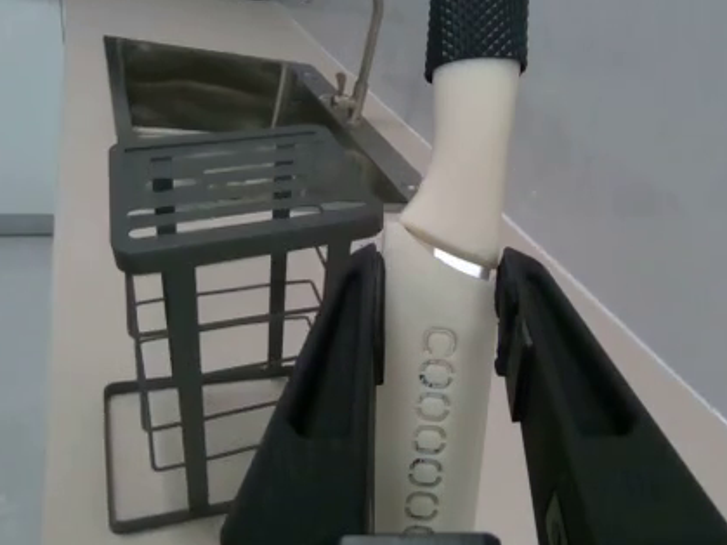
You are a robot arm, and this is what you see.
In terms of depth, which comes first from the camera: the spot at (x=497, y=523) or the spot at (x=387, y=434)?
The spot at (x=387, y=434).

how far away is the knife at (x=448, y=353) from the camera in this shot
11.7 centimetres.

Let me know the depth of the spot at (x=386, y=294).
11.8 centimetres.

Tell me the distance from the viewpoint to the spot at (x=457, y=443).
12.1 centimetres.

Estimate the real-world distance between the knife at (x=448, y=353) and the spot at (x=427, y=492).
3.2 centimetres.

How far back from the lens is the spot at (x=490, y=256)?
11.8 centimetres.

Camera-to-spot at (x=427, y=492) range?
12.2 centimetres.

